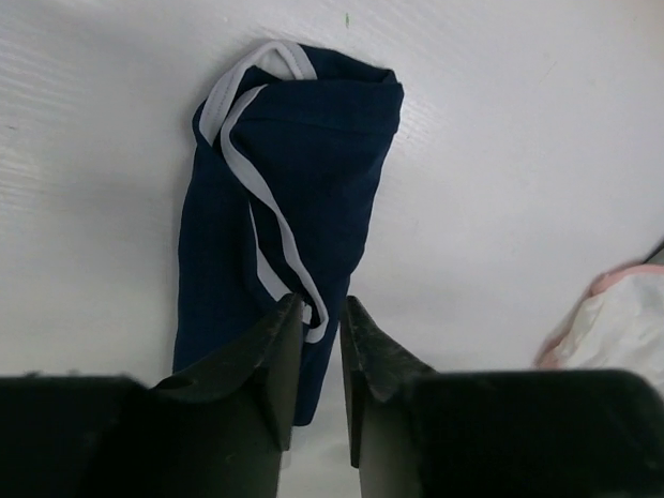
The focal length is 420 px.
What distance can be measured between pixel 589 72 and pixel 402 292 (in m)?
0.170

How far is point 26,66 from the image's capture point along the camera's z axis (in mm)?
140

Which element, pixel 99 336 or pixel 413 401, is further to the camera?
pixel 99 336

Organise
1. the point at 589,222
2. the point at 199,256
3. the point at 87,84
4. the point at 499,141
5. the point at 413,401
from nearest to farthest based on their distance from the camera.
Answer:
1. the point at 413,401
2. the point at 87,84
3. the point at 199,256
4. the point at 499,141
5. the point at 589,222

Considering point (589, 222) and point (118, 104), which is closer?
point (118, 104)

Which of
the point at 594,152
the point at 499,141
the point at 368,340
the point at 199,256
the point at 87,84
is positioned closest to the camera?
the point at 368,340

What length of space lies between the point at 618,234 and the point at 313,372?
271mm

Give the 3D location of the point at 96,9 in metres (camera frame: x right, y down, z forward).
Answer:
(-0.079, -0.080, 0.140)

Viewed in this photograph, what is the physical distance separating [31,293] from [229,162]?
0.098m

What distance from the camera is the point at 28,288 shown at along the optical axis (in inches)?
6.68

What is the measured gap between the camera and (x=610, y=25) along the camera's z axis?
233mm

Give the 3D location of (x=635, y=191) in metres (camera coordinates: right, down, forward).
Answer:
(0.231, -0.044, 0.314)

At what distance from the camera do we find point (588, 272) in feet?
1.110

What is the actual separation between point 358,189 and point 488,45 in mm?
101

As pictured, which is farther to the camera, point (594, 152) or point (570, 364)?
point (570, 364)

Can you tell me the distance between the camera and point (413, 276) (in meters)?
0.259

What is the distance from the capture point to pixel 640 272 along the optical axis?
0.356 metres

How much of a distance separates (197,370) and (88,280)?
127 mm

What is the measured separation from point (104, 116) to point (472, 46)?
168 mm

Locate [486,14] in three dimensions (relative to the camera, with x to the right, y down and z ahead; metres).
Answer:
(0.074, -0.112, 0.200)

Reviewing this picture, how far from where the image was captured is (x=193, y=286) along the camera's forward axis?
0.188 metres

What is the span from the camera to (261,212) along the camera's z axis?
18.4 centimetres

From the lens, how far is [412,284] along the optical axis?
0.857ft
